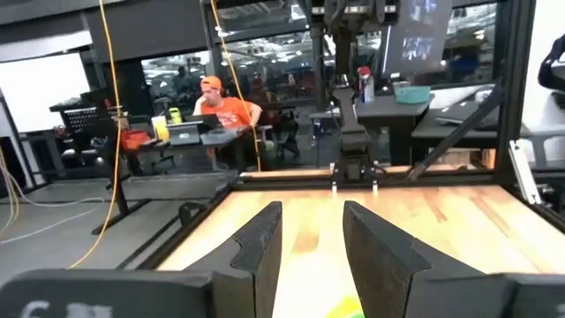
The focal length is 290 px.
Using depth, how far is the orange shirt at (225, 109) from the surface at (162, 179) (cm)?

about 191.5 cm

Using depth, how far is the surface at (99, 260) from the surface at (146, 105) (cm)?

about 228.2 cm

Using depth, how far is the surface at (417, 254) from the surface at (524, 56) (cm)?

about 76.3 cm

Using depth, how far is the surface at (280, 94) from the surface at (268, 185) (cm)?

about 301.0 cm

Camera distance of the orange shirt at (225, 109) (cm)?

about 291.6 cm

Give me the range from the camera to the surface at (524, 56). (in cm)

about 60.3 cm

